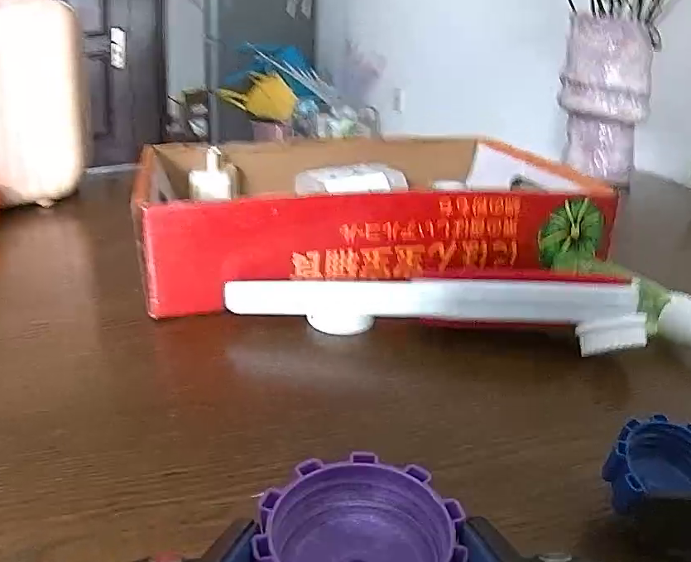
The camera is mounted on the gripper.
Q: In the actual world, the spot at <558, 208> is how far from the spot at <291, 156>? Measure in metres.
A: approx. 0.26m
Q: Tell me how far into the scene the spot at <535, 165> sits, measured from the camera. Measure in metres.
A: approx. 0.52m
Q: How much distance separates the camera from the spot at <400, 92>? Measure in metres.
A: approx. 2.09m
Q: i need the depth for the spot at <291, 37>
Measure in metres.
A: approx. 3.08m
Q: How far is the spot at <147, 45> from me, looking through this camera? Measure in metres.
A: approx. 4.40m
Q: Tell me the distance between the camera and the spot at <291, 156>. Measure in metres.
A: approx. 0.57m
